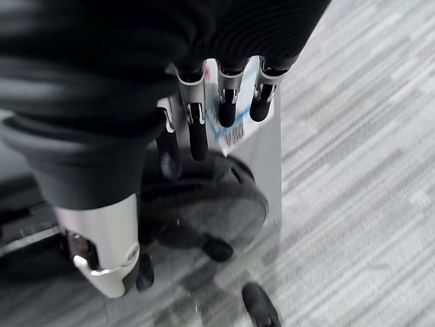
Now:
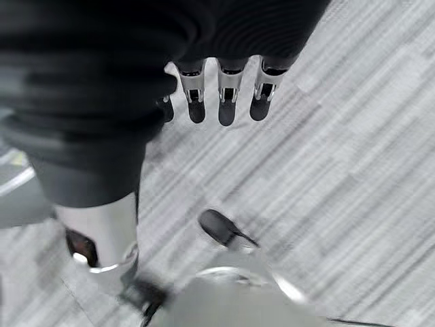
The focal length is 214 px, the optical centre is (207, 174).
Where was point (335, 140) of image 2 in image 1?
out of view
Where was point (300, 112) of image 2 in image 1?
[424, 265]
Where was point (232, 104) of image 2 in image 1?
on the gripper
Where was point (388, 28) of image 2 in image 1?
out of view
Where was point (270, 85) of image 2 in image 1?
on the gripper
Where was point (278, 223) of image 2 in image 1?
out of view
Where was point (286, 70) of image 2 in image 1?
on the gripper
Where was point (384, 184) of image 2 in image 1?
out of view
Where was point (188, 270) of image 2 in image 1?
out of view
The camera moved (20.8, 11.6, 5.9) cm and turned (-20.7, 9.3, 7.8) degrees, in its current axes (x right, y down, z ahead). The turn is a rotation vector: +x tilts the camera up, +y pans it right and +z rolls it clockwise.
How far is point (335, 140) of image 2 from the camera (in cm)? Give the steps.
Same point in image 1: out of view, so can't triangulate
Depth: about 58.4 cm
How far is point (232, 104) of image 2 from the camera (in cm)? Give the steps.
Same point in image 1: it moves with the camera, so can't triangulate
Depth: about 15.2 cm
